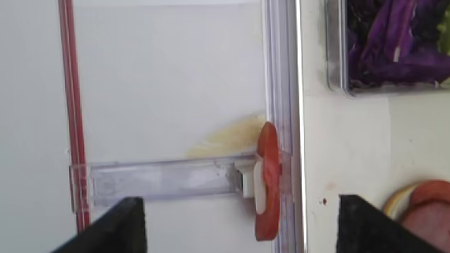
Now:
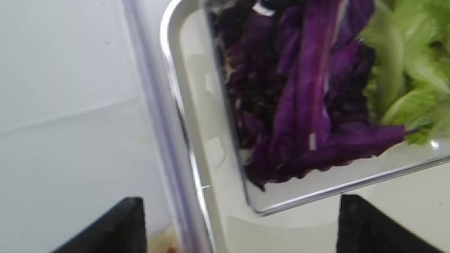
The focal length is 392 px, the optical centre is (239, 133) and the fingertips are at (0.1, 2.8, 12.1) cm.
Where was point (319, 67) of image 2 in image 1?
out of view
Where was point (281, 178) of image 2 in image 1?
[365, 81]
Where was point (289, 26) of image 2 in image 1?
out of view
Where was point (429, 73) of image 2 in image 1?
out of view
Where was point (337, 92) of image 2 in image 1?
[418, 22]
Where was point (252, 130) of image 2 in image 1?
[350, 39]
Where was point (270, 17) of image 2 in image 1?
out of view
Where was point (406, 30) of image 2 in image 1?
out of view
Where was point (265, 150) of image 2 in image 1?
[358, 56]
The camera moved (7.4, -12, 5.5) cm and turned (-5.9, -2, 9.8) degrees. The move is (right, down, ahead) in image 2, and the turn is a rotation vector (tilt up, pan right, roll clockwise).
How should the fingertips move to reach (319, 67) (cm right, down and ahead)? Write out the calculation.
In image 1: out of view, so can't triangulate
Depth ≈ 23.4 cm
Right of the camera = (x - centre x) · depth / focal length = (319 - 239) · 23.4 / 392 = 4.8 cm
Down from the camera = (y - centre y) · depth / focal length = (67 - 133) · 23.4 / 392 = -3.9 cm
From the fingertips = (right, down, depth) - fingertips = (4.8, -3.9, 23.4) - (0.1, 2.8, 12.1) = (4.7, -6.7, 11.3) cm
Would the fingertips close on that exact spot? no
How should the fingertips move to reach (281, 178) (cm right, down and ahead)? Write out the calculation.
In image 1: (365, 81)
Lens distortion: small
Without the rotation = (365, 81) rotated by (5.9, 2, -9.8) degrees = (369, 16)
Disparity in y = 16 - 178 = -162 px
Pixels from centre = 16 - 133 = -117 px
Depth = (focal length · move down - pixels from centre · move ahead) / disparity = (392 · (-12) - (-117) · 5.5) / (-162) = (-4704 - (-643.5)) / (-162) = -4060.5 / (-162) = 25.1 cm
Right of the camera = (x - centre x) · depth / focal length = (281 - 239) · 25.1 / 392 = 2.7 cm
Down from the camera = (y - centre y) · depth / focal length = (178 - 133) · 25.1 / 392 = 2.9 cm
From the fingertips = (right, down, depth) - fingertips = (2.7, 2.9, 25.1) - (0.1, 2.8, 12.1) = (2.6, 0.1, 13.0) cm
Would the fingertips close on that exact spot? no
